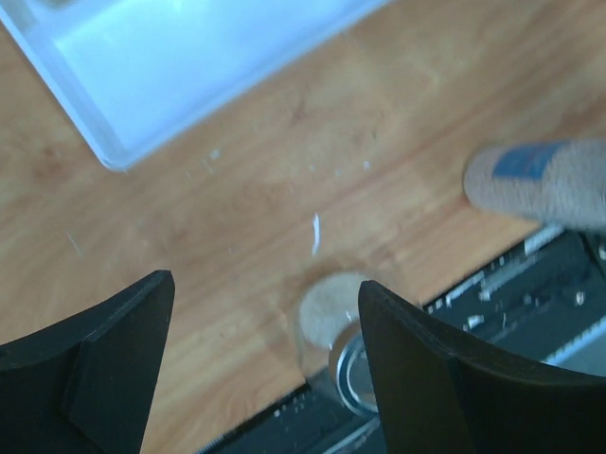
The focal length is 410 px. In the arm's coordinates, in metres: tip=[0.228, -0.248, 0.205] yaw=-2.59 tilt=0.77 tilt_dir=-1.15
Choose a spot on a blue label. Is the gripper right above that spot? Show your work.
Blue label: at (525, 161)
Where the gripper would land: (237, 228)
Error right in the picture: about 0.200 m
Error up in the picture: about 0.056 m
Picture right, in the arm's axes = (cos(yaw), sin(yaw)) = (cos(-2.59), sin(-2.59)) = (-0.852, -0.524)
Picture up, in the arm's axes = (-sin(yaw), cos(yaw)) = (0.524, -0.852)
Move = error right * picture right + error up * picture up = 0.200 * (-0.852, -0.524) + 0.056 * (0.524, -0.852) = (-0.141, -0.153) m
Target = tip + move = (0.228, -0.248) + (-0.141, -0.153) = (0.087, -0.401) m
Distance to move = sqrt((-0.141)^2 + (-0.153)^2) = 0.208 m
Lined up (within 0.02 m)? 0.208 >= 0.02, so no
